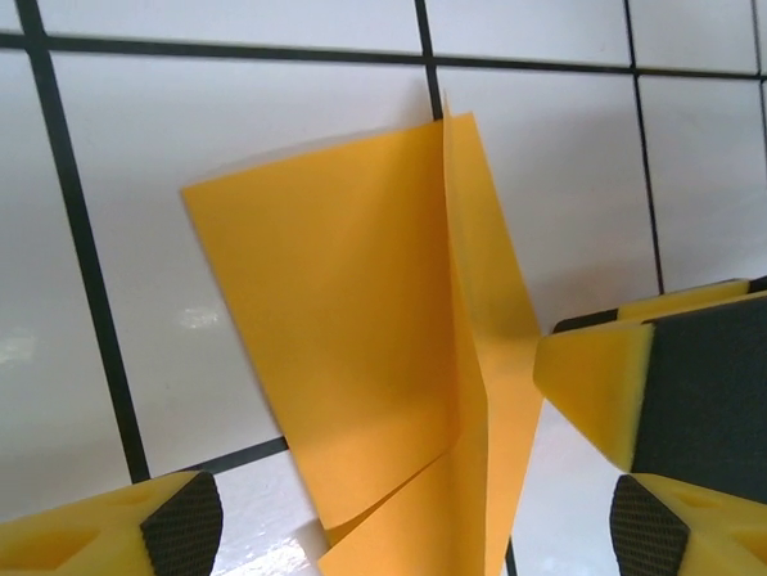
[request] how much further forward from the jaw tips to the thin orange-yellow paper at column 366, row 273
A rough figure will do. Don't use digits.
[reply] Seven centimetres.
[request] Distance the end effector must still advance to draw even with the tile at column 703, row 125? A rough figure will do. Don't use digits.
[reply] Seventeen centimetres.
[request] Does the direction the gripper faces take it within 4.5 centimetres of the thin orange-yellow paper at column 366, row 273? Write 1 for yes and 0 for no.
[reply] 1
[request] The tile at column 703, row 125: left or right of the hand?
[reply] Right.
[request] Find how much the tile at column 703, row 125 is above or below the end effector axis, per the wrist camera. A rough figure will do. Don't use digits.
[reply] Five centimetres up.
